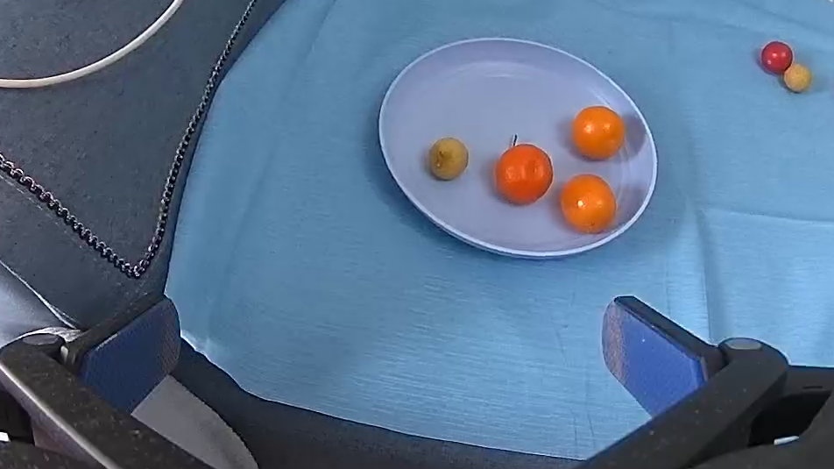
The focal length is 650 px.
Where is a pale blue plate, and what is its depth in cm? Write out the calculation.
Location: (489, 90)
Edges: (382, 103), (651, 192)
Apparent span = √((651 − 382)² + (192 − 103)²) = 283 px
Actual span ≈ 19.1 cm
Depth = focal length × actual span / apparent span = 650 × 19.1 / 283 = 43.9 cm
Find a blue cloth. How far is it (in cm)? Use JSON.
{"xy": [805, 224], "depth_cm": 41.1}
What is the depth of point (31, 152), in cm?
27.0
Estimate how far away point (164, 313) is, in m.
0.12
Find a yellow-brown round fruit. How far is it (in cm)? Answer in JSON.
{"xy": [449, 153], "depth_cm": 41.6}
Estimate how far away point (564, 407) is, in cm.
33.4
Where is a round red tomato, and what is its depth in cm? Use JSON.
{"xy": [775, 54], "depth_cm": 50.8}
